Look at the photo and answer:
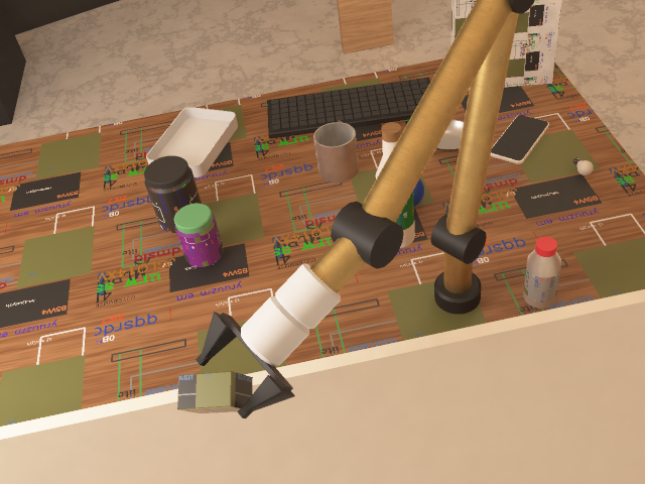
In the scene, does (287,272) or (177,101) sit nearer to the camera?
(287,272)

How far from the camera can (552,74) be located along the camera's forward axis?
1567mm

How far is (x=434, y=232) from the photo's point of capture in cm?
109.2

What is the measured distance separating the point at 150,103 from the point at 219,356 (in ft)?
6.183

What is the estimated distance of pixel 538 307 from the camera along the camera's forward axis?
1155 millimetres

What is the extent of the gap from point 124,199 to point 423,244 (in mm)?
599

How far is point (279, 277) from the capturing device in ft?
4.157

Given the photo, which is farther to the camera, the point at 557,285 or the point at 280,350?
the point at 557,285

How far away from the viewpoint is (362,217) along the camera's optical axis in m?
0.811

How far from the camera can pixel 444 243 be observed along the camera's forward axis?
1083mm

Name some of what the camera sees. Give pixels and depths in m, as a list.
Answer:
- jar (199, 235): 1.250 m
- tray (196, 137): 1.585 m
- box (214, 392): 0.810 m

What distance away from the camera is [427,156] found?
835mm

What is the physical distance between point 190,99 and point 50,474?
198.8 centimetres

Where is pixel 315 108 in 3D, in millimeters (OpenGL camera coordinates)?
(-14, 285, -1593)

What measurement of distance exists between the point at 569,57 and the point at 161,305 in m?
2.043

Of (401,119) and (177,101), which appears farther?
(177,101)

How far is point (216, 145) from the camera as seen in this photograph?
1520mm

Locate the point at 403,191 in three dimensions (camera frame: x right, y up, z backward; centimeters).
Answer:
(8.9, 5.6, -82.2)
